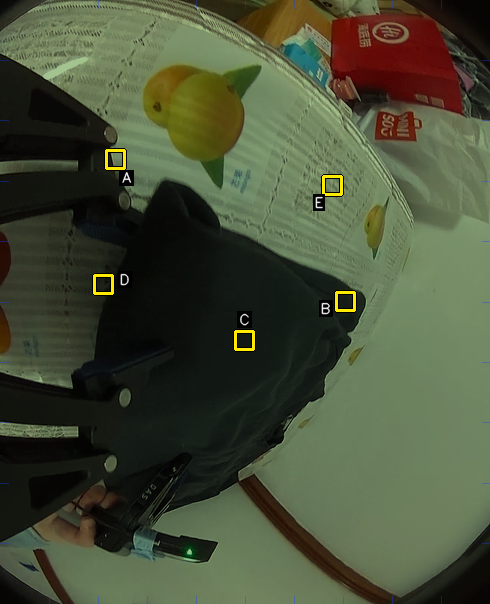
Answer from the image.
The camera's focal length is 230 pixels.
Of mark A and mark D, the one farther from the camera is mark D.
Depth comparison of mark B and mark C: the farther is mark B.
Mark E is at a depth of 17.2 cm.
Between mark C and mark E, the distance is 15.2 cm.
